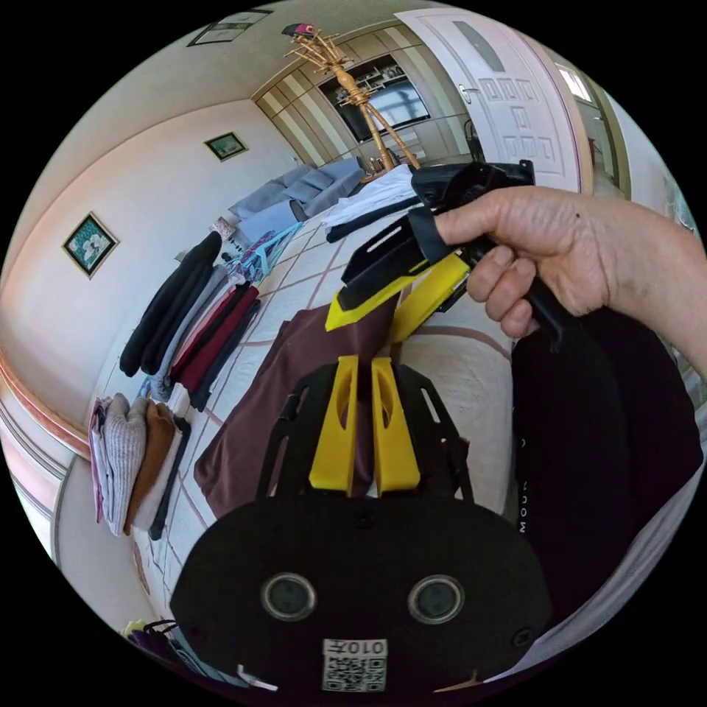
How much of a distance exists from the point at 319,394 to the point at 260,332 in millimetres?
405

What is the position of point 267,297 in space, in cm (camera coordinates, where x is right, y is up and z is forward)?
(-25.2, 17.9, 53.8)

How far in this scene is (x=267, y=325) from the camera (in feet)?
1.425

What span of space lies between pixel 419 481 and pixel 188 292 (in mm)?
504

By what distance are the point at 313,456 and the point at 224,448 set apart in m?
0.257

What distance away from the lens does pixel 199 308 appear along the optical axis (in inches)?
14.49

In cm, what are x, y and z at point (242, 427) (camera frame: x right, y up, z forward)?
(-15.7, -9.1, 25.0)

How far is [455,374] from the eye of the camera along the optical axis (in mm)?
185

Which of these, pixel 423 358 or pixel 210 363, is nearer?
pixel 423 358

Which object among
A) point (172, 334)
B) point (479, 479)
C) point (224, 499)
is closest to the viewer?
point (479, 479)

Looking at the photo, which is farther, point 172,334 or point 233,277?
point 233,277

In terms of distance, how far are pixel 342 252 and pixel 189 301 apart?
35.9 centimetres

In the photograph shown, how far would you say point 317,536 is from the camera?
1.65 inches

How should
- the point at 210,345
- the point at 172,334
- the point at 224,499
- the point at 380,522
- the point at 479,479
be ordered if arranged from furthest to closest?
the point at 210,345, the point at 172,334, the point at 224,499, the point at 479,479, the point at 380,522

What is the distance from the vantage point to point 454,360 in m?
0.192

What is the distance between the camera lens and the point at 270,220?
1.590 m

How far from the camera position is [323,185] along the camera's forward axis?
7.464 feet

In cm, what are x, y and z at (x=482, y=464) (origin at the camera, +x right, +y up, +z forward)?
(10.9, -8.9, 14.6)

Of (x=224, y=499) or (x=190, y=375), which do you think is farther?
(x=190, y=375)

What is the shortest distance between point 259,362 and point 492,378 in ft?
1.213

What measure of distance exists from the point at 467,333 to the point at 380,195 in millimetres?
442

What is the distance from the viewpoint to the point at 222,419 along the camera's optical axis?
1.120 feet

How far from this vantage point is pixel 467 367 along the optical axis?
185mm
